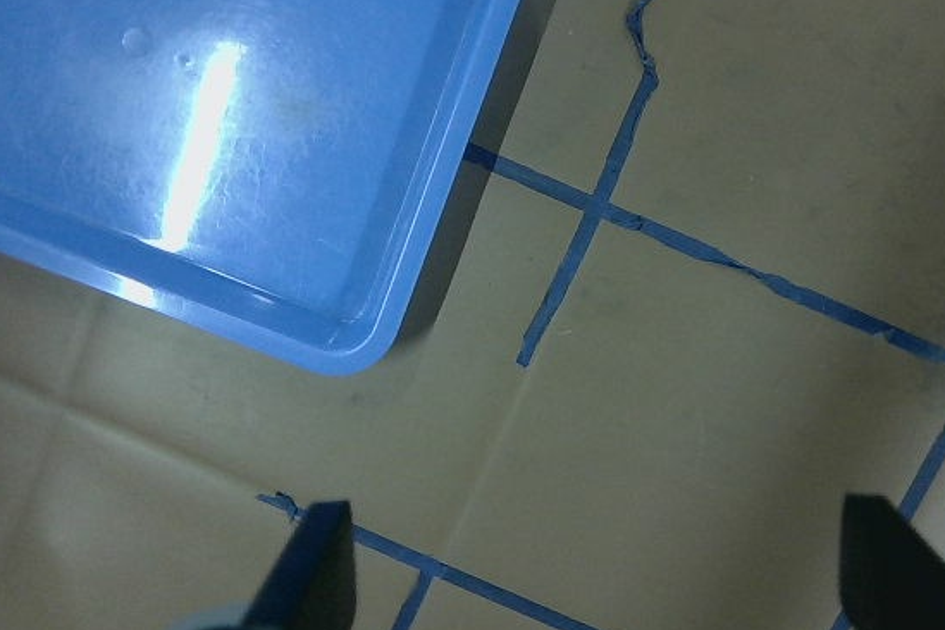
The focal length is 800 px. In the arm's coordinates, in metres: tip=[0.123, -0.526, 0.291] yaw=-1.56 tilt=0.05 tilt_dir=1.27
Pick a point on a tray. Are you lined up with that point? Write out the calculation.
Tray: pixel (245, 21)
Spot straight below the gripper: (582, 289)
Gap right in the image ≈ -0.185 m
Gap up in the image ≈ 0.154 m
Image right, in the arm's axes = (cos(yaw), sin(yaw)) = (cos(-1.56), sin(-1.56)) = (0.011, -1.000)
Image up, in the arm's axes = (-sin(yaw), cos(yaw)) = (1.000, 0.011)
Move = gap right × image right + gap up × image up = -0.185 × (0.011, -1.000) + 0.154 × (1.000, 0.011) = (0.152, 0.187) m
Goal = tip + move = (0.123, -0.526) + (0.152, 0.187) = (0.275, -0.339) m
Length of the move = √(0.152² + 0.187²) = 0.241 m
Lined up (within 0.02 m)? 0.241 ≥ 0.02, so no
